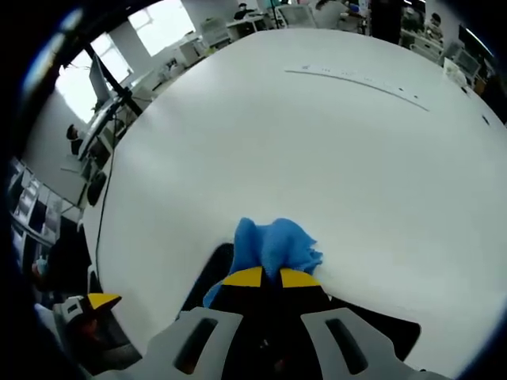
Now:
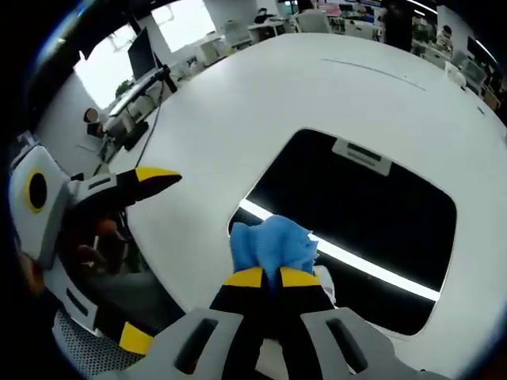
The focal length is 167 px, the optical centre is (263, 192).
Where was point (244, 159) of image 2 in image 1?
[170, 271]
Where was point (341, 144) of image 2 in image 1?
hidden
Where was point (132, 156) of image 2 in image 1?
[96, 216]
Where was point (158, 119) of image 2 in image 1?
[112, 168]
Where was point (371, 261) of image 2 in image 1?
out of view
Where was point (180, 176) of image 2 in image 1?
[120, 297]
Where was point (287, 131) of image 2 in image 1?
[210, 237]
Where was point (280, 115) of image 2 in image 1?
[206, 205]
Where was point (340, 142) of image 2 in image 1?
hidden
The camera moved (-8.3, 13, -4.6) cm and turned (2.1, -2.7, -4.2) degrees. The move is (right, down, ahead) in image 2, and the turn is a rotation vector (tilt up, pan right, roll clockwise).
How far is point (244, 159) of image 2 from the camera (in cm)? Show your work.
Same point in image 1: (170, 271)
Lens distortion: too large to triangulate
Depth ~ 20.3 cm
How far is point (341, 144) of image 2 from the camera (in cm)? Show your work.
Same point in image 1: hidden, so can't triangulate
Depth ~ 17.3 cm
